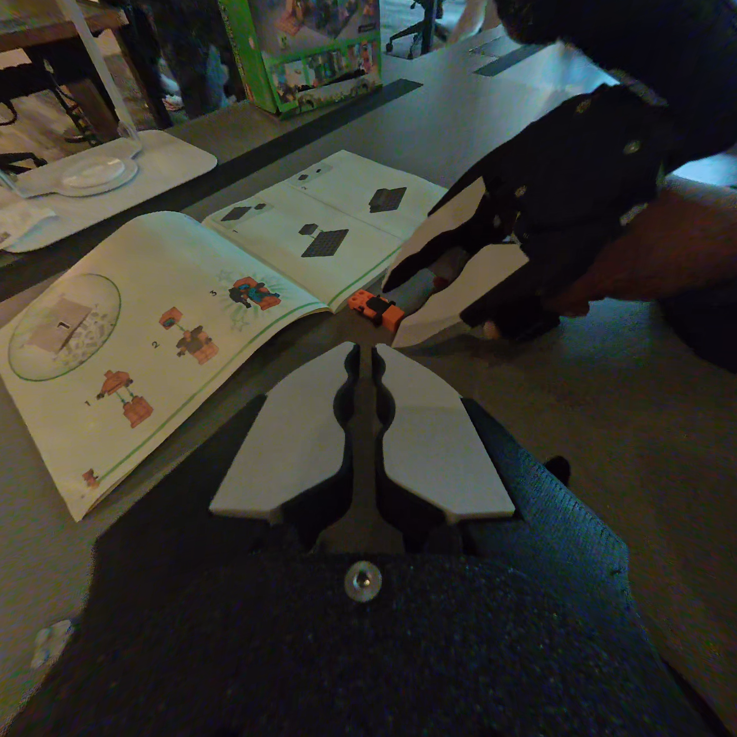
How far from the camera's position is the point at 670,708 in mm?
41

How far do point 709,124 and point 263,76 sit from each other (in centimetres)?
48.0

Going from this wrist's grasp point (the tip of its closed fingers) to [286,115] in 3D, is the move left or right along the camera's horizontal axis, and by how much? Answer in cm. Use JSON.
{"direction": "left", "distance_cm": 11.3}

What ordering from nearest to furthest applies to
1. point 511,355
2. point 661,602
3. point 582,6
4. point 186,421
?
1. point 582,6
2. point 661,602
3. point 186,421
4. point 511,355

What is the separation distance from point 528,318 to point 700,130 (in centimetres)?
9.6

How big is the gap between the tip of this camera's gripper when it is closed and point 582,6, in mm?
125

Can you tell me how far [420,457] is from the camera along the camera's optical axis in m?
0.075

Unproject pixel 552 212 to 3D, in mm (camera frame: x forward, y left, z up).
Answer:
(138, -82, 70)

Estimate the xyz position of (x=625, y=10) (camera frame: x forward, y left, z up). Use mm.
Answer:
(88, -73, 102)

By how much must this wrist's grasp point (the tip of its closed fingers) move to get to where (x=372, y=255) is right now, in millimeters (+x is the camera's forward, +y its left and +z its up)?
(121, -5, 88)

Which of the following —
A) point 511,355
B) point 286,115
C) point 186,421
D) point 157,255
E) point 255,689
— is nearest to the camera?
point 255,689

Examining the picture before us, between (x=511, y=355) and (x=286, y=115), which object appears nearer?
(x=511, y=355)

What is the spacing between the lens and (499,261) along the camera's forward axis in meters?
0.155

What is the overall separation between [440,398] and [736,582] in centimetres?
17.7

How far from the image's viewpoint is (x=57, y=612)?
14.0cm

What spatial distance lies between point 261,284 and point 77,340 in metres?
0.128

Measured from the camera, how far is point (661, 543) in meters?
0.150

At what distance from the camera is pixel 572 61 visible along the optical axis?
661 millimetres

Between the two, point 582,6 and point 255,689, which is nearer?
point 255,689

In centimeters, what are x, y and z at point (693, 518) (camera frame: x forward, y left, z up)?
(15.6, -16.4, -7.5)

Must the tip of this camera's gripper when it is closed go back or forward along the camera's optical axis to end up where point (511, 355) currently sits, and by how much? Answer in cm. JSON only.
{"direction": "forward", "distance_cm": 6.8}

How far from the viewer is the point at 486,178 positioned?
17.7 centimetres

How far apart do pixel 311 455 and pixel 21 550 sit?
0.190m

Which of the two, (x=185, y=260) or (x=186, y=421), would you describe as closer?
(x=186, y=421)

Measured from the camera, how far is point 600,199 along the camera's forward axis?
0.410 ft

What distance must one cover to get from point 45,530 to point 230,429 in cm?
16.5

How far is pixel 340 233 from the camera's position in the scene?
283 millimetres
